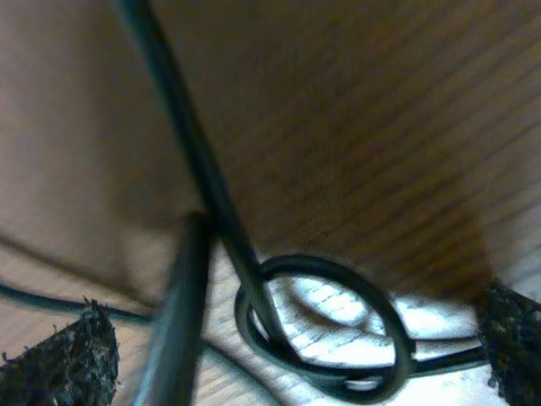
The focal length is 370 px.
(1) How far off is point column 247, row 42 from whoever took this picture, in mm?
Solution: 88mm
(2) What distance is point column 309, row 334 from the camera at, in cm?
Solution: 10.8cm
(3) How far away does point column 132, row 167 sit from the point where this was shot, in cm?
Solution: 10.4cm
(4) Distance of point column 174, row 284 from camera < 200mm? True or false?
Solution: True
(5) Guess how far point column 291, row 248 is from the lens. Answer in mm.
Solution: 101mm
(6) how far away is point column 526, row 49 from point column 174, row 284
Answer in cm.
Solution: 10.9cm
